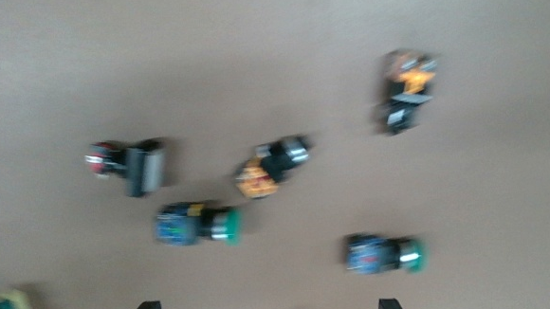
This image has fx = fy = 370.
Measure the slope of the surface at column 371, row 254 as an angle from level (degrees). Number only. 12
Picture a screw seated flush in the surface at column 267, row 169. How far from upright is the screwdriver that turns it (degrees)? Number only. 1
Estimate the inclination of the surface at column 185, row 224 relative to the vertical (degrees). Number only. 84
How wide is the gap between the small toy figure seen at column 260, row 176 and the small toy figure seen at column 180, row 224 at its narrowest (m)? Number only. 0.021
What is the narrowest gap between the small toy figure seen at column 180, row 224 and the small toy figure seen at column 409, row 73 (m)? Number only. 0.166
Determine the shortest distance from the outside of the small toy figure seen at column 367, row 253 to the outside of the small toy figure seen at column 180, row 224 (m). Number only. 0.114
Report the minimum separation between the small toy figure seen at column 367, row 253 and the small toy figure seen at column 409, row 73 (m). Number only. 0.115
